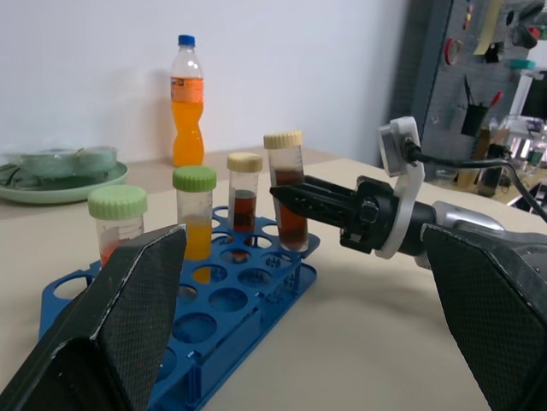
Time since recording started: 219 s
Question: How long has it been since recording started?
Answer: It has been 219 seconds since recording started.

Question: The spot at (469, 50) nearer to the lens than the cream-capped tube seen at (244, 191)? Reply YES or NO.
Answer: NO

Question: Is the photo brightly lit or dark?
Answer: Brightly lit

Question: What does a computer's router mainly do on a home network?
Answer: Directs data between devices and the internet

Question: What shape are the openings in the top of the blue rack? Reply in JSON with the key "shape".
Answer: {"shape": "round"}

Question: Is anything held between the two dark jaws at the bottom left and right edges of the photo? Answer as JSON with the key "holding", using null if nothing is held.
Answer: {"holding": null}

